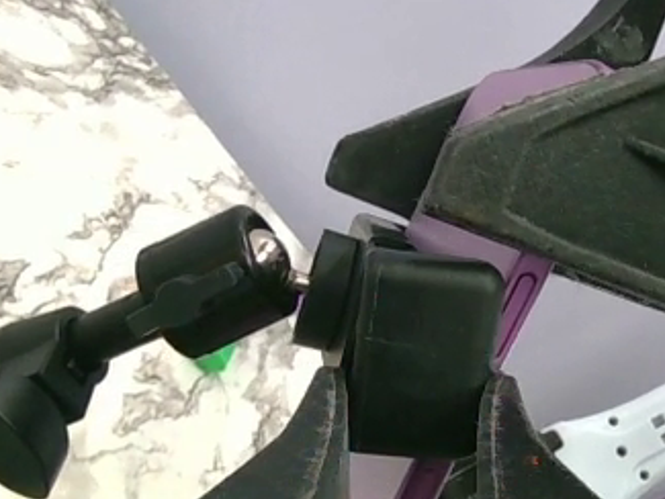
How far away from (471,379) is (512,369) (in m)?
0.66

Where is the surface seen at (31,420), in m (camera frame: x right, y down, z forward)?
(-0.065, 0.038, 0.185)

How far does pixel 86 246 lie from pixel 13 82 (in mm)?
117

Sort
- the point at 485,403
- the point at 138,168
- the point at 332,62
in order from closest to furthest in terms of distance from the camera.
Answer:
the point at 485,403 < the point at 138,168 < the point at 332,62

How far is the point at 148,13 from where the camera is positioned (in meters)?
0.72

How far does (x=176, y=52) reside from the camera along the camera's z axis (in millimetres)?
721

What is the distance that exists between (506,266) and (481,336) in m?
0.02

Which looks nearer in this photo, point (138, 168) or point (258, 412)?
point (258, 412)

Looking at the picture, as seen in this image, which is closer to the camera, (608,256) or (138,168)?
(608,256)

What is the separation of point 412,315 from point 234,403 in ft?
1.28

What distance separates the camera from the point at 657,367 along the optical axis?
2.388ft

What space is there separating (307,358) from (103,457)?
0.764ft

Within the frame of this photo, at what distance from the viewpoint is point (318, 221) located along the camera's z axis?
0.74 metres

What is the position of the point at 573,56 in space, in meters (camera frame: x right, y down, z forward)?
(0.066, -0.053, 0.216)

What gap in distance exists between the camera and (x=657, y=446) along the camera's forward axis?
429 mm

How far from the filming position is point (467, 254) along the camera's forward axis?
15.0cm

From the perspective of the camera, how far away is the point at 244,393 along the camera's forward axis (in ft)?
1.72

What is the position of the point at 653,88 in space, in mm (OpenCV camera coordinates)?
(55, -28, 132)

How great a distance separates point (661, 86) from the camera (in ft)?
0.43

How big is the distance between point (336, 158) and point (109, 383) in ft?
0.89

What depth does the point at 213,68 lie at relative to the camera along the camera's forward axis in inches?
28.33

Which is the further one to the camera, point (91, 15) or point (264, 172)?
point (264, 172)

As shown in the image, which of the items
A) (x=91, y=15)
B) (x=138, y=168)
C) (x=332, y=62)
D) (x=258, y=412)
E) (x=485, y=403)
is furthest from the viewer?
(x=332, y=62)
